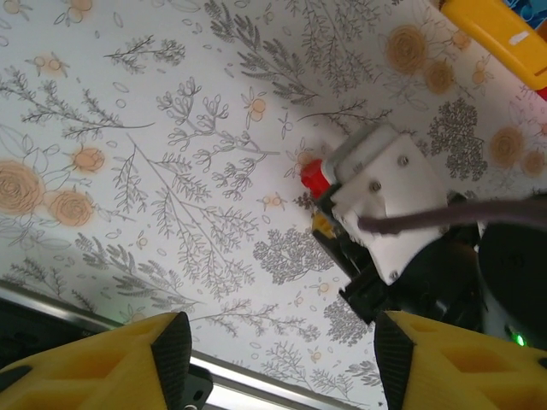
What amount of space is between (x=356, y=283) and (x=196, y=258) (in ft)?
0.462

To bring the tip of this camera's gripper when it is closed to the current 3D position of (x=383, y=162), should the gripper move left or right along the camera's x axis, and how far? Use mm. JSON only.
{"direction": "right", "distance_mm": 50}

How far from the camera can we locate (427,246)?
0.632 feet

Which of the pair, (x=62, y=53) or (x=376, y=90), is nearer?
(x=62, y=53)

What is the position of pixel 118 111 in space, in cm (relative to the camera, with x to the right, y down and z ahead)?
(-11.6, -6.9, 24.4)

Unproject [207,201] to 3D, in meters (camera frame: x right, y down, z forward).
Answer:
(-0.056, -0.004, 0.272)

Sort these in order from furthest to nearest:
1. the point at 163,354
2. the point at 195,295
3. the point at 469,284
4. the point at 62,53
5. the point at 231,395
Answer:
the point at 231,395
the point at 195,295
the point at 62,53
the point at 469,284
the point at 163,354

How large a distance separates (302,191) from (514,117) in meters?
0.229

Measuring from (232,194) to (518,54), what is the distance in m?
0.264

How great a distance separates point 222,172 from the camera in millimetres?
270

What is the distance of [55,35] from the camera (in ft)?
0.740

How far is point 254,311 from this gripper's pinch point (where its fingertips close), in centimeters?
21.7

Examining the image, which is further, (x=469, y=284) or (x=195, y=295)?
(x=195, y=295)

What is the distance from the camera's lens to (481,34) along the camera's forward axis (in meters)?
0.267

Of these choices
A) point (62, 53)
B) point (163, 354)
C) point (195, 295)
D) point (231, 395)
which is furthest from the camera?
point (231, 395)

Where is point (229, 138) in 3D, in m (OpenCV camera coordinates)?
(-0.038, -0.053, 0.266)

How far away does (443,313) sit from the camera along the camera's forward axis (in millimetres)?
172

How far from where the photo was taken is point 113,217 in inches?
10.13

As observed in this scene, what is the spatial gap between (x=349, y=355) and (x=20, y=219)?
31.2cm

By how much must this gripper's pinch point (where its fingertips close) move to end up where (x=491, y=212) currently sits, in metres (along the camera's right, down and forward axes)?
(0.070, -0.032, 0.016)

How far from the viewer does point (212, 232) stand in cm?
27.8

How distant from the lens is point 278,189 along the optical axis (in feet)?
0.930

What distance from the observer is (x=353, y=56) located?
0.276 meters

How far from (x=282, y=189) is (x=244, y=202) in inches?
1.34

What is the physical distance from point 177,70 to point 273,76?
0.243 ft

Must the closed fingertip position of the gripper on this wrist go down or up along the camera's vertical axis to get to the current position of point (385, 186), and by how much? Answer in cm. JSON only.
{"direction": "up", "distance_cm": 4.4}

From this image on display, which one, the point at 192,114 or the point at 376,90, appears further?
the point at 376,90
